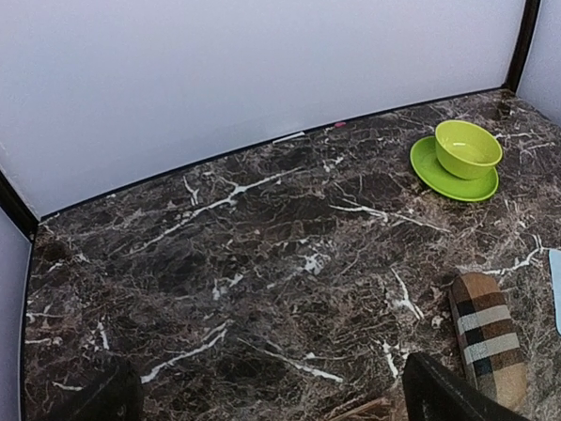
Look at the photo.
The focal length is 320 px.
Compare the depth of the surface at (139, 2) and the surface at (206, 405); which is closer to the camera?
surface at (206, 405)
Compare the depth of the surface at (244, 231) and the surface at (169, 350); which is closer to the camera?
surface at (169, 350)
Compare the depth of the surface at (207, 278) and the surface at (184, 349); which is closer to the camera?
surface at (184, 349)
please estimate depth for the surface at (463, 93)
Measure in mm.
675
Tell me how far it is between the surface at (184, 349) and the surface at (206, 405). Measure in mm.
67
